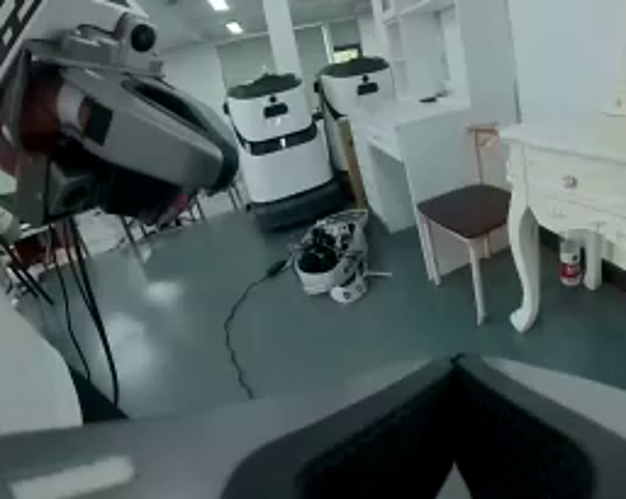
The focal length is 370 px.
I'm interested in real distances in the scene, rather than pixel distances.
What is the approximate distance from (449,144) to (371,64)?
65.91 inches

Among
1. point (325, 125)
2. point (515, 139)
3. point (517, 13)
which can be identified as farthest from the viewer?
point (325, 125)

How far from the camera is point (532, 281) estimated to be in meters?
1.14

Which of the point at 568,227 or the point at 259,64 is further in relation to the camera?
the point at 259,64

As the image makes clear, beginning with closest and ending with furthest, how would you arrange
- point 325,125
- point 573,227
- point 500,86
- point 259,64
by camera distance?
point 573,227 < point 500,86 < point 325,125 < point 259,64

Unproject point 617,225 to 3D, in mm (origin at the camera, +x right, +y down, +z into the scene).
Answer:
(680, -36, 642)

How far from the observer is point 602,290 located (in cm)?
121.9

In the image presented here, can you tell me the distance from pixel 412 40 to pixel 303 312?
5.675 feet

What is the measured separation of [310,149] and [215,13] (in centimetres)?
289.8

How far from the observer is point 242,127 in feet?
9.41

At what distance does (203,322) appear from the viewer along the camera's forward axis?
2281 millimetres

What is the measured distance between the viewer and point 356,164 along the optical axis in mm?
2819

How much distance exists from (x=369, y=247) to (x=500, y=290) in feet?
3.27

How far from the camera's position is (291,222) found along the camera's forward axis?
9.972 ft

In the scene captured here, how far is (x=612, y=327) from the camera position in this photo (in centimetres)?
106.5

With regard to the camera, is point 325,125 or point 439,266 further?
point 325,125

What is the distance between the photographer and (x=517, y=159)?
933 millimetres

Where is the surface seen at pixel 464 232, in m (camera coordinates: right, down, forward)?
(0.549, -0.055, 1.287)

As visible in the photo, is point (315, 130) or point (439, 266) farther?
point (315, 130)

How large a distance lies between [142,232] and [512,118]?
3927 millimetres

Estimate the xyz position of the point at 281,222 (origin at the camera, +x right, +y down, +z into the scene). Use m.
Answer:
(-0.252, -0.209, 3.048)

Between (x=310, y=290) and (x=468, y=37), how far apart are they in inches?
60.78

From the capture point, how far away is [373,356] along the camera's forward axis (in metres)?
1.54
